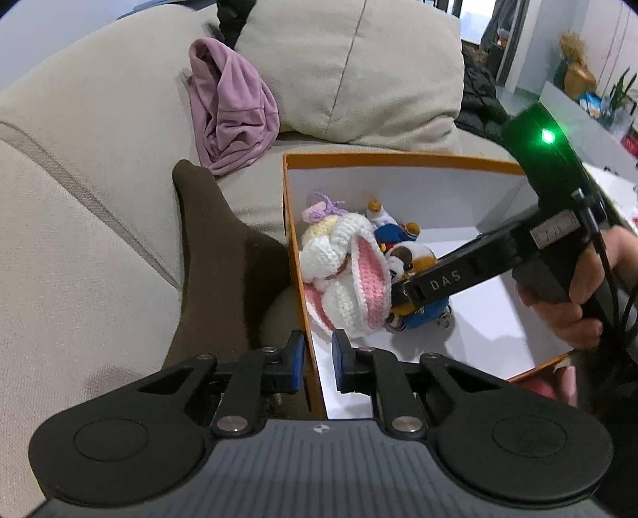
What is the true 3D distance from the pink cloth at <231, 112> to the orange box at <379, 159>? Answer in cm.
23.2 centimeters
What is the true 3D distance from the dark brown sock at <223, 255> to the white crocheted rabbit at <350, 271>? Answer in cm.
12.5 centimeters
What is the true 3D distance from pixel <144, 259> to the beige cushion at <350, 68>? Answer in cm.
39.6 centimeters
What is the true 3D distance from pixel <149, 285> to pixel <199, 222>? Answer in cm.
8.7 centimeters
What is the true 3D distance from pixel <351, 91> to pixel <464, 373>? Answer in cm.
43.5 centimeters
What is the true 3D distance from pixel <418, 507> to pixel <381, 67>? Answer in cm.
51.4 centimeters
